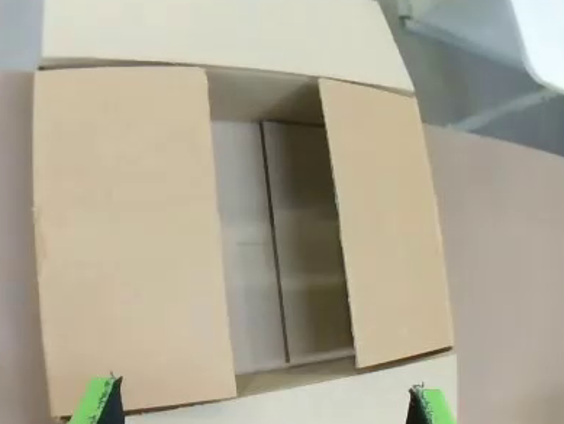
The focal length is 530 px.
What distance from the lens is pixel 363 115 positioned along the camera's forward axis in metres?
0.537

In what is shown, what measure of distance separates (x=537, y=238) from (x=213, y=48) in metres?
0.770

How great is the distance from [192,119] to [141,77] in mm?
53

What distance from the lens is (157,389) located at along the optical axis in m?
0.350

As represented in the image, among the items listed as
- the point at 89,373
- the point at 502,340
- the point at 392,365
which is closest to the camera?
the point at 89,373

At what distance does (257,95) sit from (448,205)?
1.312 ft

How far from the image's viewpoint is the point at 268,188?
0.572 metres

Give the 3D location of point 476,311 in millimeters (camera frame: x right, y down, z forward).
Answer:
(308, 150, 780)

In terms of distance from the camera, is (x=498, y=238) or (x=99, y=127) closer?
(x=99, y=127)

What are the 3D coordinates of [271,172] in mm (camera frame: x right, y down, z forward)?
(-11, -44, 577)

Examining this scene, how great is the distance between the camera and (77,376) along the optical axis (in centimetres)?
31.7

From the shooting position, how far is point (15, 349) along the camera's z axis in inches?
15.28

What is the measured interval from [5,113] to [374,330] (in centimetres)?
39.7

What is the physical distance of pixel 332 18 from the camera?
56.5 cm

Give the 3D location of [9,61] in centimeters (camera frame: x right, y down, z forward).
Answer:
(-68.5, -40.1, 118.7)

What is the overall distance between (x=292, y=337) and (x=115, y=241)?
25.8 centimetres

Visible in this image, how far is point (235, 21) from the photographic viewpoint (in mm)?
472

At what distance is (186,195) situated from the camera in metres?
0.398

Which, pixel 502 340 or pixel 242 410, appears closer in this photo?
pixel 242 410

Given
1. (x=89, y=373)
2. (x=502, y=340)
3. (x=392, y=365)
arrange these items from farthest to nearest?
(x=502, y=340)
(x=392, y=365)
(x=89, y=373)

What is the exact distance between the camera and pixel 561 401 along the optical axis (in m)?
0.921

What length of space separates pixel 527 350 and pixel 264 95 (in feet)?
2.215

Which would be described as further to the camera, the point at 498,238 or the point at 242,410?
the point at 498,238
